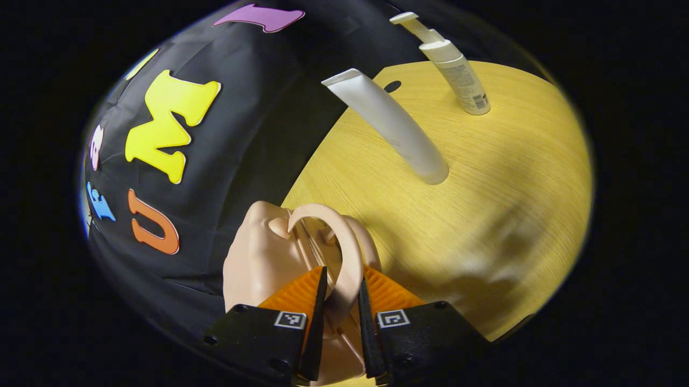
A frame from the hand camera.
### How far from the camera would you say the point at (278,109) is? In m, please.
0.359

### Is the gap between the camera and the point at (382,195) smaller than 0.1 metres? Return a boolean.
false

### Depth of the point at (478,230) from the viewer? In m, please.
0.134

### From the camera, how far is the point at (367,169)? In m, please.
0.300

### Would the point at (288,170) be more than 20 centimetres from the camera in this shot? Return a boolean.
true

